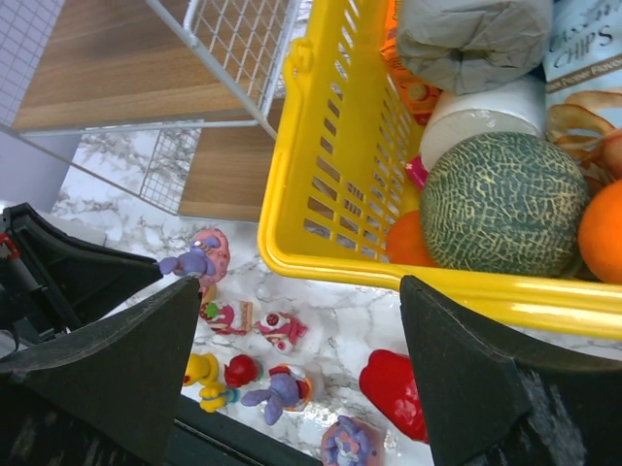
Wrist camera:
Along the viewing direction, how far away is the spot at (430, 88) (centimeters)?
around 39cm
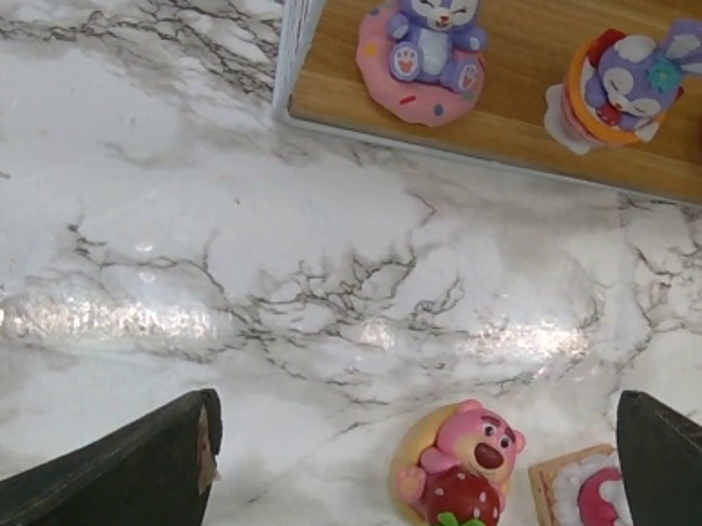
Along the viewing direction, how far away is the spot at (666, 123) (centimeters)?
around 38cm
